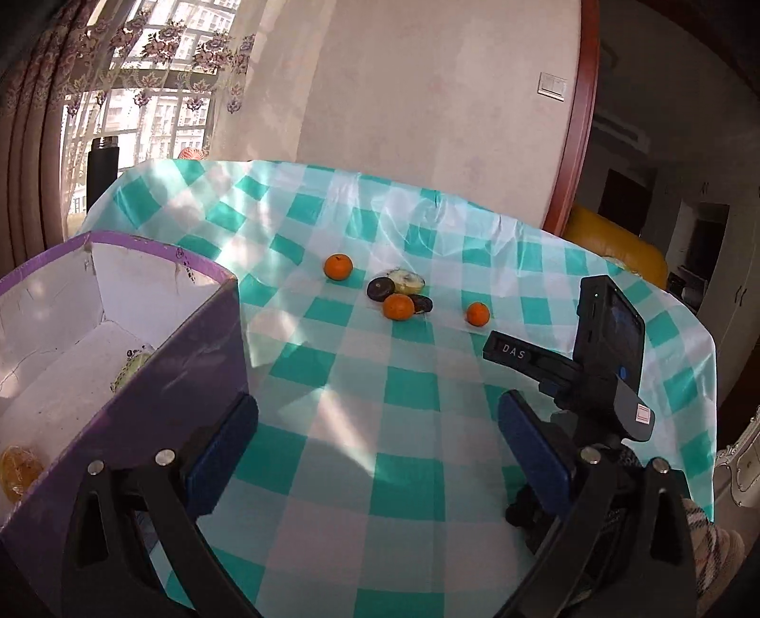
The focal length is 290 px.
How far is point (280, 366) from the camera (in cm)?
28.1
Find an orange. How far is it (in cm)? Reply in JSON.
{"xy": [338, 265], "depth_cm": 46.2}
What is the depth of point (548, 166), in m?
0.70
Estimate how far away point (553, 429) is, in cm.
7.8
